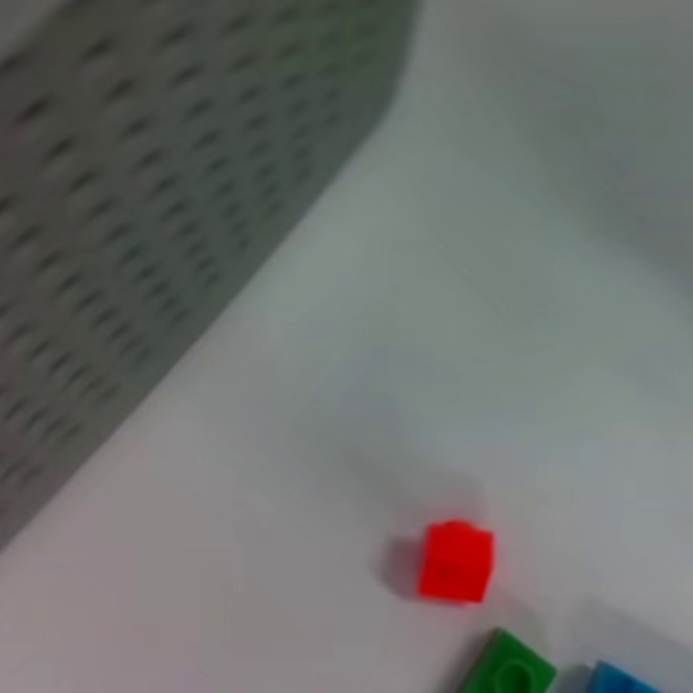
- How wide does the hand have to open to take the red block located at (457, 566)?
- 0.6 inches.
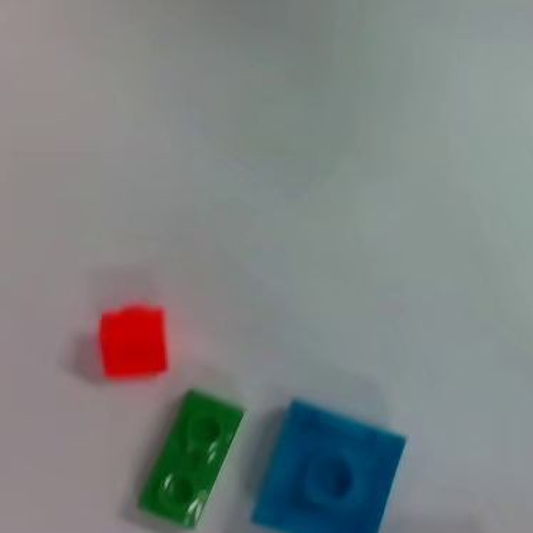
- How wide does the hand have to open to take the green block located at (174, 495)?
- 0.6 inches.
